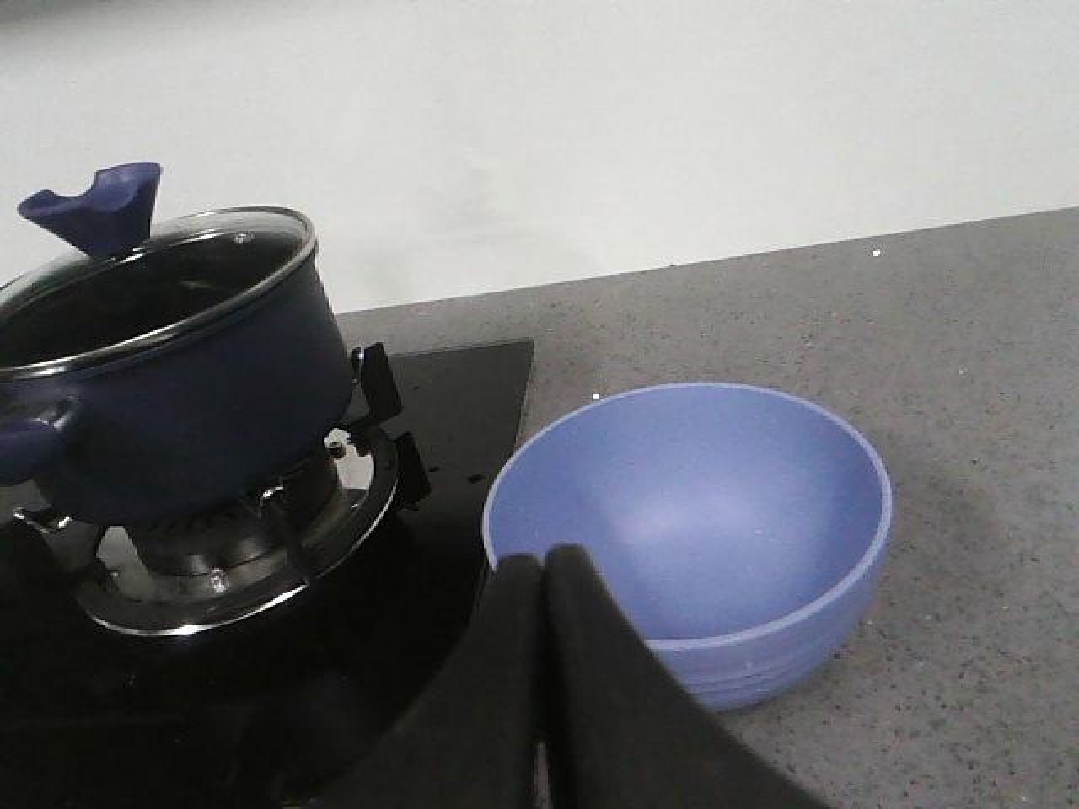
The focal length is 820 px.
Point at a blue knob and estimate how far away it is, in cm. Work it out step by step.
Location: (103, 219)
Edges: (89, 188), (112, 253)
Size in the image = √((112 − 89)² + (253 − 188)²) = 69 px
Physical size ≈ 3.1 cm
Depth = focal length × physical size / size in the image = 820 × 3.1 / 69 = 36.8 cm
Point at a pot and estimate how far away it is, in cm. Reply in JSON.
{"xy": [177, 366], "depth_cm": 34.3}
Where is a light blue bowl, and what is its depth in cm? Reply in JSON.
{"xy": [729, 506], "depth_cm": 37.7}
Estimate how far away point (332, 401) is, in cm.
41.3
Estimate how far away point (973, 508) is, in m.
0.38
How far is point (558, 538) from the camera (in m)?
0.36
